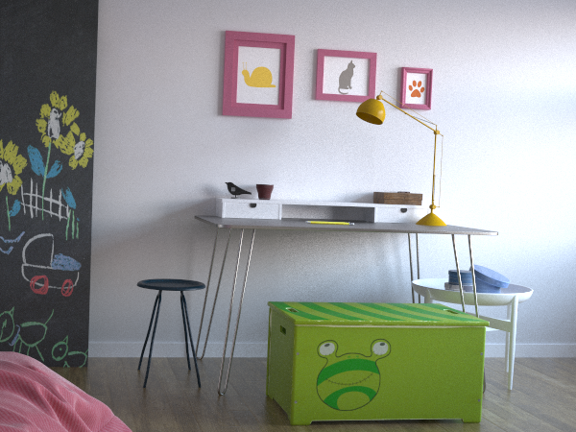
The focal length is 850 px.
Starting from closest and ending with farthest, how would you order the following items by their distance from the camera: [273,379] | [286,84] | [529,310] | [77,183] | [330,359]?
[330,359]
[273,379]
[77,183]
[286,84]
[529,310]

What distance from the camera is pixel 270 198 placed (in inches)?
175

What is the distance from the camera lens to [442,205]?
478 cm

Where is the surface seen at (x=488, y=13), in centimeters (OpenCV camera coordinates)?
(110, -112, 478)

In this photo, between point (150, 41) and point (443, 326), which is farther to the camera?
point (150, 41)

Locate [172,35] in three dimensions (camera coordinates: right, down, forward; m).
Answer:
(-0.60, -0.94, 4.37)

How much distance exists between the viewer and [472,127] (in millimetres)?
4798

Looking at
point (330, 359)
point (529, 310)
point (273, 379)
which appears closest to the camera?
point (330, 359)

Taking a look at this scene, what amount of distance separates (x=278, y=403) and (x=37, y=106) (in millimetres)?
1874

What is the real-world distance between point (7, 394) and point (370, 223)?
267 centimetres

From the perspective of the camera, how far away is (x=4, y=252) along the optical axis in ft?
13.3

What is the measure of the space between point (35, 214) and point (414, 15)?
7.49 feet

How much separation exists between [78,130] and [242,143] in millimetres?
864

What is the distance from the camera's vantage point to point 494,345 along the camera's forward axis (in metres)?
4.89

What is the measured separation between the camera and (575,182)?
4.97 m

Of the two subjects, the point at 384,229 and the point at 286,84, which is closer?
the point at 384,229

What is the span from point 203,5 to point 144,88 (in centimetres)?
53

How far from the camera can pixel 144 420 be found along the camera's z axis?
10.7 ft

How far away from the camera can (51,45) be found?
4.15m

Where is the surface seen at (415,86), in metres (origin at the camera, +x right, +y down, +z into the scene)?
(0.69, -0.70, 4.69)

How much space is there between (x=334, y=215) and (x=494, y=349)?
1.22m

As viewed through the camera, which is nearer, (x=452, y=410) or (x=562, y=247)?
(x=452, y=410)

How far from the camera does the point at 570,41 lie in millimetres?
4915
